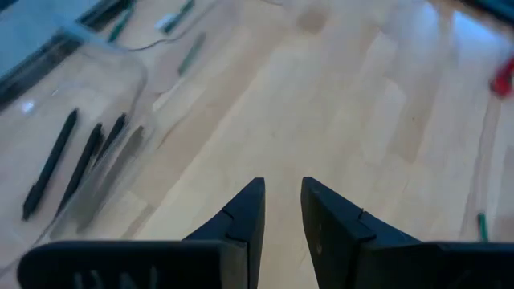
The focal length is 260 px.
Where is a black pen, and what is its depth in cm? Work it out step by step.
Position in the image: (36, 192)
Edge pixels: (23, 219), (77, 110)
Size in the image = sqrt((77 - 23)^2 + (219 - 110)^2) = 122 px
Real size: about 14.3 cm
Distance from the camera = focal length * real size / size in the image = 260 * 14.3 / 122 = 30.5 cm
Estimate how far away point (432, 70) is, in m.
0.478
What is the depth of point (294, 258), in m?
0.325
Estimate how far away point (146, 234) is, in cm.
30.9
